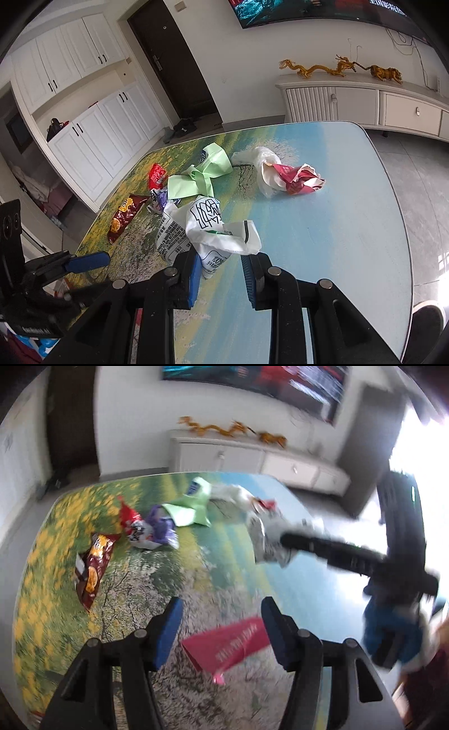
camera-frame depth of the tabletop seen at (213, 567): 21 cm.
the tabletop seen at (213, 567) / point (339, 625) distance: 19 cm.
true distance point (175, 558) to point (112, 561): 8 cm.
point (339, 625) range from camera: 18 cm.
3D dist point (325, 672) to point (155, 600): 22 cm.
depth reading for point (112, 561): 19 cm.
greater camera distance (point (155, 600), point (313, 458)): Point (313, 458).
